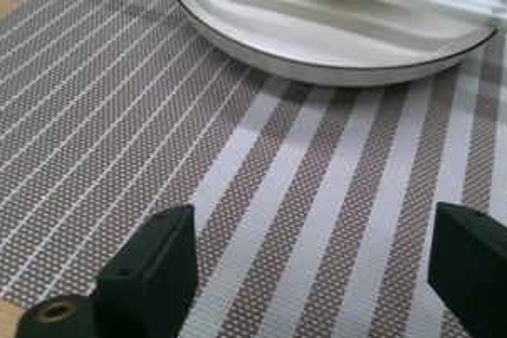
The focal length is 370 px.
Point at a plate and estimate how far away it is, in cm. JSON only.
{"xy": [331, 46], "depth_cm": 19.2}
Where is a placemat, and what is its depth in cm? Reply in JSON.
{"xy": [306, 194], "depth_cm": 14.9}
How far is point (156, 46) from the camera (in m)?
0.195
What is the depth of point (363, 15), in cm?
20.6
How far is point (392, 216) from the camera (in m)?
0.146
